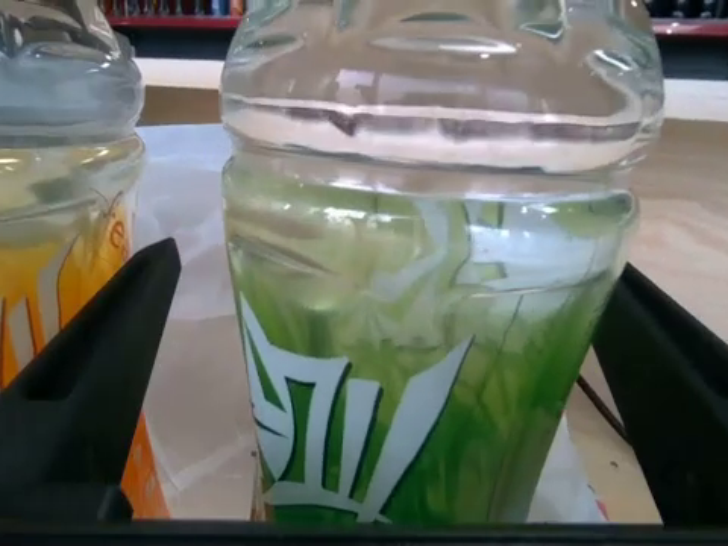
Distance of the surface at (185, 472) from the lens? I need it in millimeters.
Close to 218 millimetres.
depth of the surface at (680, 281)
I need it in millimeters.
373 millimetres.
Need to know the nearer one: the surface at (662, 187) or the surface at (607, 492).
The surface at (607, 492) sits closer.
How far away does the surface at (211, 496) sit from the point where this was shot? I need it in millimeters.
It's 211 millimetres away.
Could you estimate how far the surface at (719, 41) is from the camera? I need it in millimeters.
The depth is 1654 millimetres.
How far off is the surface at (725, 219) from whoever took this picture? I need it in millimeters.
Around 352 millimetres.
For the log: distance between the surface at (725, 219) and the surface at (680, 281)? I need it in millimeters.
Looks like 51 millimetres.
